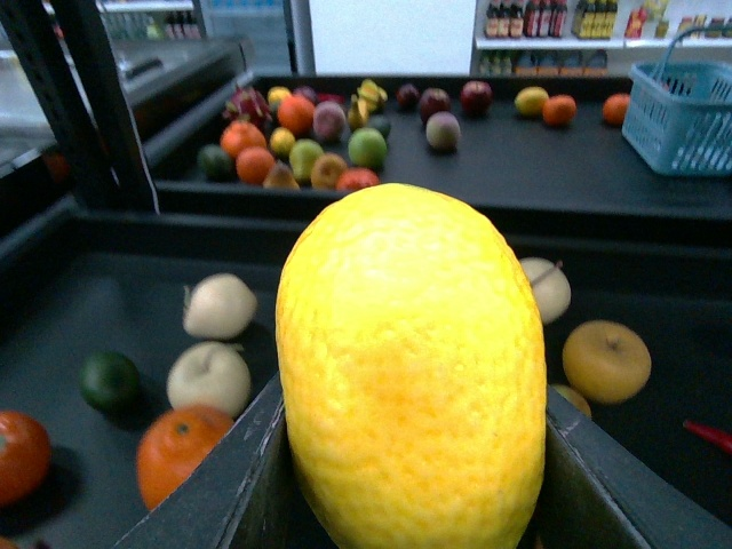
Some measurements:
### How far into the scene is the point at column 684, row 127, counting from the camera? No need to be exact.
Roughly 85 centimeters

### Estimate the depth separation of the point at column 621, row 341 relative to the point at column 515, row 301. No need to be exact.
Roughly 41 centimeters

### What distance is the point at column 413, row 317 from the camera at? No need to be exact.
Roughly 7 centimeters

